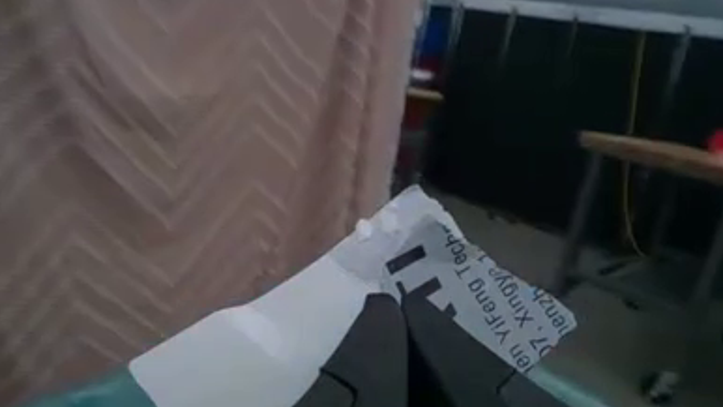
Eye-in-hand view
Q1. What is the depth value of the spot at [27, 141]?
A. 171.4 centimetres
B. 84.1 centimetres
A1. B

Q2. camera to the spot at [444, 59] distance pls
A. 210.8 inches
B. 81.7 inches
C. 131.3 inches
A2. A

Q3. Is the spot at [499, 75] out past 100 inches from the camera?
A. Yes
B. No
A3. A

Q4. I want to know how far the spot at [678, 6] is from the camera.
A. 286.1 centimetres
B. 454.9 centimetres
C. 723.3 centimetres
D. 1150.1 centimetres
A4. B

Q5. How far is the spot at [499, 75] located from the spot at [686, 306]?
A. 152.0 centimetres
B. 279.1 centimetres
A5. B

